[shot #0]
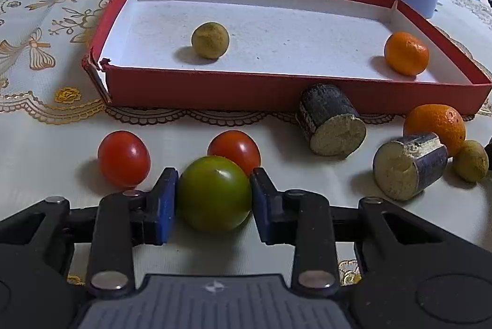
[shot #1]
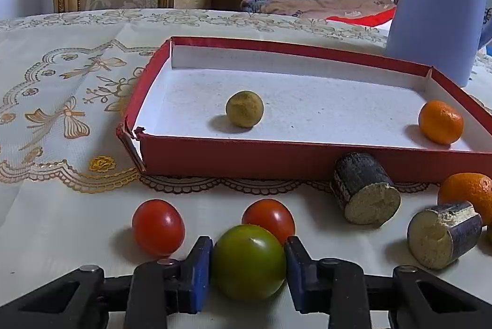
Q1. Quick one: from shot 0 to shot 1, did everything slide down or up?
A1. Down

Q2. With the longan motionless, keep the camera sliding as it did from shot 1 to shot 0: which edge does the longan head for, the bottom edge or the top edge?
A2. The top edge

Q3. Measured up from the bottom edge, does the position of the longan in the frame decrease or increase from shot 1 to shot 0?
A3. Increase

